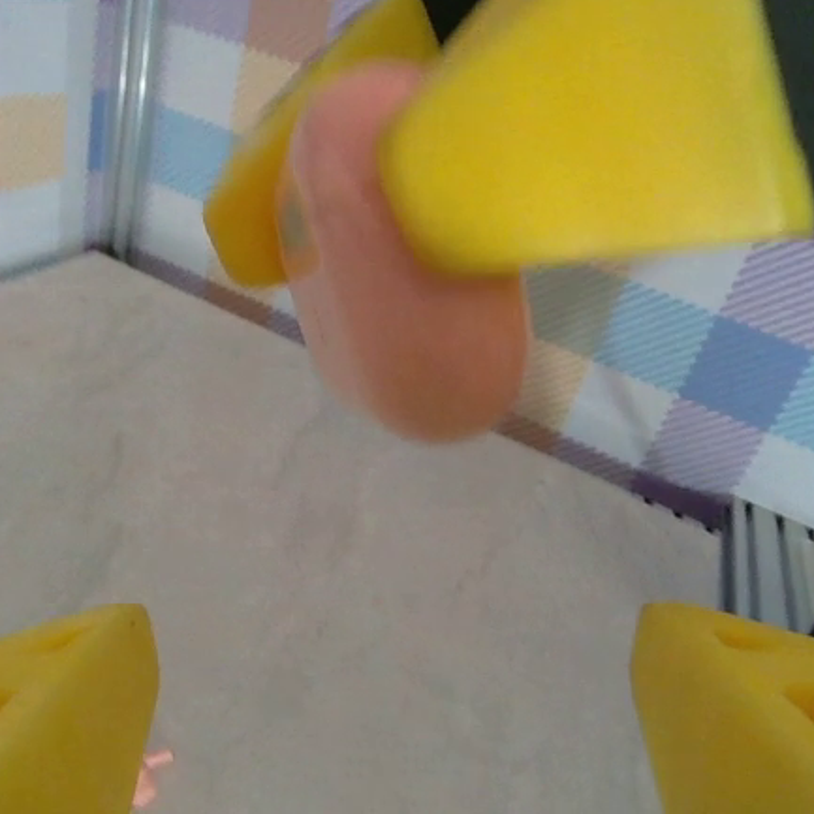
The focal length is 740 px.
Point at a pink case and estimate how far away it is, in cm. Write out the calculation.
Location: (418, 316)
Edge pixels: (312, 104), (473, 436)
Size in pixels = √((473 - 312)² + (436 - 104)²) = 369 px
Real size ≈ 4.0 cm
Distance = focal length · real size / size in pixels = 740 · 4.0 / 369 = 8.0 cm
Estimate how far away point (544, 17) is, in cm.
6.2
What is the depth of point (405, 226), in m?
0.073
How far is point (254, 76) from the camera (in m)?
0.759
